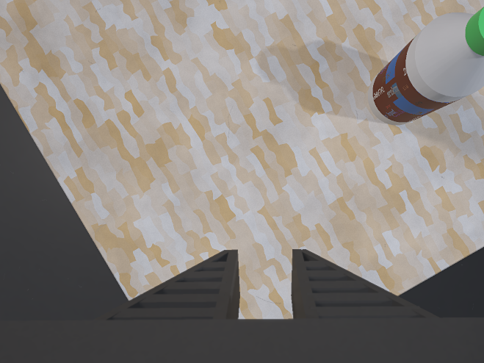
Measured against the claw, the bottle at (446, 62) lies right.
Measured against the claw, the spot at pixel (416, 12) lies right.
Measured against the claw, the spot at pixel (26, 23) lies left.
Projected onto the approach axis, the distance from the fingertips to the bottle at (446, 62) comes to 16 cm.
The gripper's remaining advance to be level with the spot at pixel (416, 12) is 32 cm.
